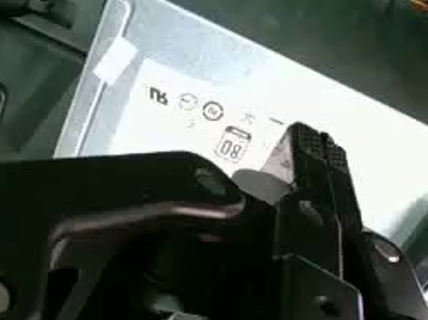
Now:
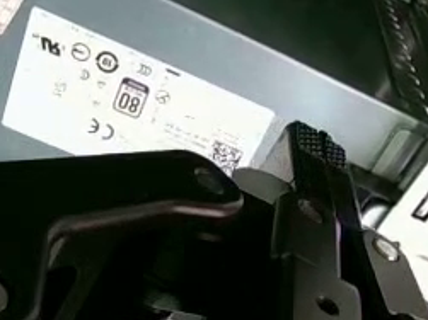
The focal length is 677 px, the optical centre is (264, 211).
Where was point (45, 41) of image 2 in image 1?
[153, 91]
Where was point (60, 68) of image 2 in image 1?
[166, 117]
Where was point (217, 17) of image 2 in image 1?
[321, 69]
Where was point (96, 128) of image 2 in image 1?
hidden
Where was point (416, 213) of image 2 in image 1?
out of view
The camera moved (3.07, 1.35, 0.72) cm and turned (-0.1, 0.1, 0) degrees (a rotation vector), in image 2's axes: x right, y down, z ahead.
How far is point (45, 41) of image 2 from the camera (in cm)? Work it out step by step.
Same point in image 1: (153, 91)
Lens distortion: small
With the camera's turn undone = (153, 91) rotated by (0.1, -0.1, 0) degrees = (152, 90)
Shift in x = 152 − 45 = 107 px
Pixels from centre = 152 − 264 = -112 px
Depth = (focal length × move right − pixels from centre × move ahead) / shift = (677 × 3.07 − (-112) × 0.72) / 107 = (2078.39 − (-80.64)) / 107 = 2159.03 / 107 = 20.2 cm
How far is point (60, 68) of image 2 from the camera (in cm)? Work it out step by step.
Same point in image 1: (166, 117)
Lens distortion: small
With the camera's turn undone = (166, 117) rotated by (0.1, -0.1, 0) degrees = (165, 116)
Shift in x = 165 − 60 = 105 px
Pixels from centre = 165 − 264 = -99 px
Depth = (focal length × move right − pixels from centre × move ahead) / shift = (677 × 3.07 − (-99) × 0.72) / 105 = (2078.39 − (-71.28)) / 105 = 2149.67 / 105 = 20.5 cm
